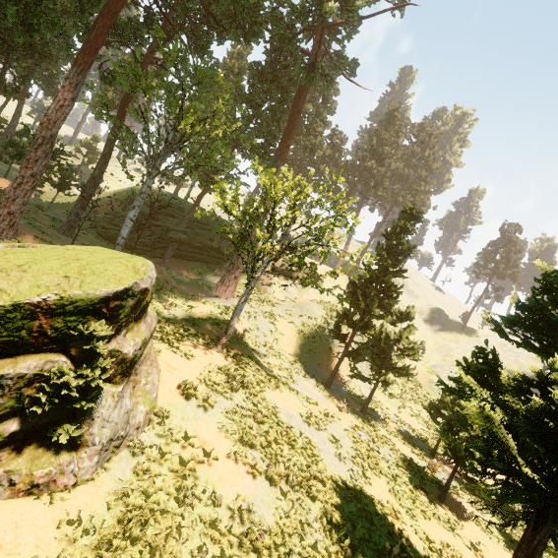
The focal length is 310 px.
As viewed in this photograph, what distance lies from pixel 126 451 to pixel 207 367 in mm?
4867

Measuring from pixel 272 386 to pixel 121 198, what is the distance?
3434cm

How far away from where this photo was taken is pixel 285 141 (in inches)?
1097

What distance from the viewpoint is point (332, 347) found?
30.6m

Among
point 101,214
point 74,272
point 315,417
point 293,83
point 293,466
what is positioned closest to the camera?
point 74,272

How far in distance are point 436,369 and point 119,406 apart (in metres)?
44.4

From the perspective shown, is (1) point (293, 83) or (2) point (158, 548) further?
(1) point (293, 83)

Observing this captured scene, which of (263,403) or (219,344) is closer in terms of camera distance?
(263,403)

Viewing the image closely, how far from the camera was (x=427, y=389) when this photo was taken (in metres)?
35.0

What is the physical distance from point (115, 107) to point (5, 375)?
5522 centimetres

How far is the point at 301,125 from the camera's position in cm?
4684

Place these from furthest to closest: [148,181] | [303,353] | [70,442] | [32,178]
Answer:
[303,353]
[148,181]
[32,178]
[70,442]

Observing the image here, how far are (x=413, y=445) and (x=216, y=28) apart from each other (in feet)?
126

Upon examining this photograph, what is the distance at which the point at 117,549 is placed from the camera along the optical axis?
6.76 m

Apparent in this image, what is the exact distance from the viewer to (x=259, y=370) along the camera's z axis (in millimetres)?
16352

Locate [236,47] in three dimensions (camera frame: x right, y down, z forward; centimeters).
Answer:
(-727, -3989, 5284)

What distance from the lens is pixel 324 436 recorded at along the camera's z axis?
1459cm

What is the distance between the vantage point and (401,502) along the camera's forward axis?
13.9 m

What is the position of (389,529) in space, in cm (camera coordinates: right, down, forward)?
(415, 939, 1212)

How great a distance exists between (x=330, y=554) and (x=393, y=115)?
192 ft

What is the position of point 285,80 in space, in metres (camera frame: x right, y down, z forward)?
(0.79, -22.42, 34.58)

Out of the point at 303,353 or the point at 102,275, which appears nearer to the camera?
the point at 102,275

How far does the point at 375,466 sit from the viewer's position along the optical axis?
15.3 metres
